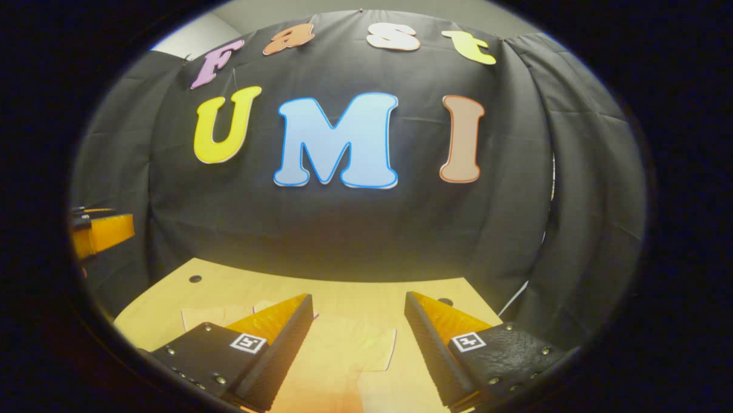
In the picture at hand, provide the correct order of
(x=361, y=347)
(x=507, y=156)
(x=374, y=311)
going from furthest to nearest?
(x=507, y=156), (x=374, y=311), (x=361, y=347)

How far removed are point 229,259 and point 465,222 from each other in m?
0.870

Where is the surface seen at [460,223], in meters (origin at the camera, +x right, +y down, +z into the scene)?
(0.312, 0.062, 0.588)

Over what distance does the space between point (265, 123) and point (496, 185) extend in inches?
31.56

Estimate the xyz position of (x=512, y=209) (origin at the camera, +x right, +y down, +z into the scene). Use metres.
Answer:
(0.532, 0.008, 0.561)

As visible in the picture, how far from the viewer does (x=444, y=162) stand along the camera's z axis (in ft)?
1.791

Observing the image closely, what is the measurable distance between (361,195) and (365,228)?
0.382 feet

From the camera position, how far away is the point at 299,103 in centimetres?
50.4

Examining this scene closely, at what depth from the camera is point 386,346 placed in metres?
0.333

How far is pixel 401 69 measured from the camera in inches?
19.40

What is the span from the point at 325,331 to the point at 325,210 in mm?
380

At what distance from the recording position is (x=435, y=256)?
2.003ft

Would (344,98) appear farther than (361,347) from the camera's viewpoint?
Yes

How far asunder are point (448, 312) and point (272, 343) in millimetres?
104

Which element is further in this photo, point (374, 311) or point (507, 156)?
point (507, 156)

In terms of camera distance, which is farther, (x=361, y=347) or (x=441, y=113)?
(x=441, y=113)

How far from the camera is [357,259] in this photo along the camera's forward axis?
1.968ft

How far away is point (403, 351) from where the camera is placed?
12.38 inches

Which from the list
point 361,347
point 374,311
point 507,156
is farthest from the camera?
point 507,156

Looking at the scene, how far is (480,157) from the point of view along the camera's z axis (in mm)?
545

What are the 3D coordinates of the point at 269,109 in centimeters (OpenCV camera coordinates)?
(-31.4, -36.7, 50.5)

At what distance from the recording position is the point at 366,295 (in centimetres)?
55.1

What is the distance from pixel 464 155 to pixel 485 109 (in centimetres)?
24.1
